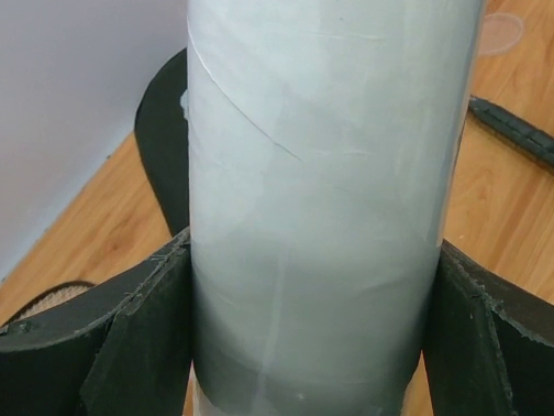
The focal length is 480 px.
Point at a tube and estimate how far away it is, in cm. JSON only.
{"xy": [336, 7], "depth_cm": 7.7}
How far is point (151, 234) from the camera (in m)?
0.576
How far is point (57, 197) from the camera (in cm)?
69.6
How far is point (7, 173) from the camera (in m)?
0.643
